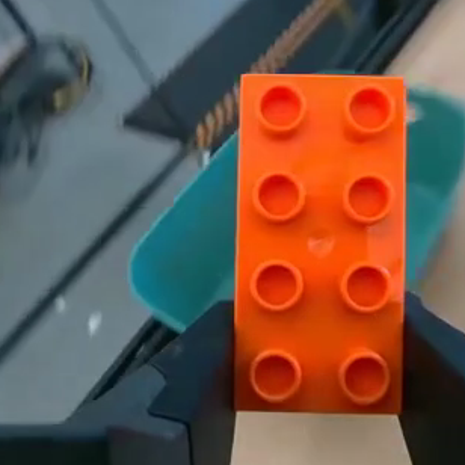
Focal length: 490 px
**Question:** To grab the orange block near <319, 302>, should the gripper move toward the right or left side of the image?
(A) left (B) right
**Answer:** (B) right

**Question:** Starting from the centre of the picture, which direction leads away from the orange block near <319, 302>, right or left?
(A) left (B) right
**Answer:** (A) left

